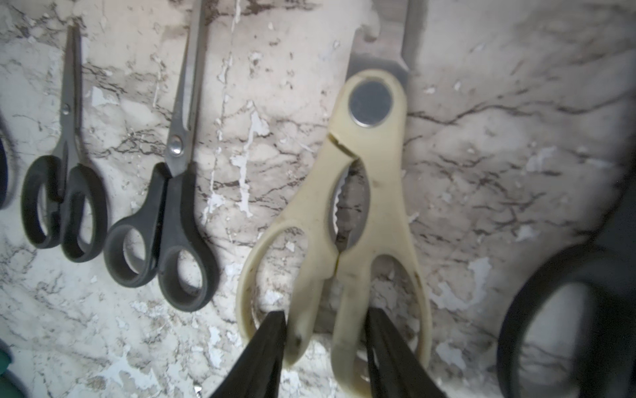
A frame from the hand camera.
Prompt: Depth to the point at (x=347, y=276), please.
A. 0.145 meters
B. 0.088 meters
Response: B.

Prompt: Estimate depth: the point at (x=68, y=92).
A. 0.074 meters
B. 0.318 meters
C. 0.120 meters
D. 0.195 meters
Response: C.

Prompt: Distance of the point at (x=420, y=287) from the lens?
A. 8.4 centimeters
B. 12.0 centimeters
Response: A.

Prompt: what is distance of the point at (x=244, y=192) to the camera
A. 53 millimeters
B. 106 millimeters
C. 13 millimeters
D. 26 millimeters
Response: B.

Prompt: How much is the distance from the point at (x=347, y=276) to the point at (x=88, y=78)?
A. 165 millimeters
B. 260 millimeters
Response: A.

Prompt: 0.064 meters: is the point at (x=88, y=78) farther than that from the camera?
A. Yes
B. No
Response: A.

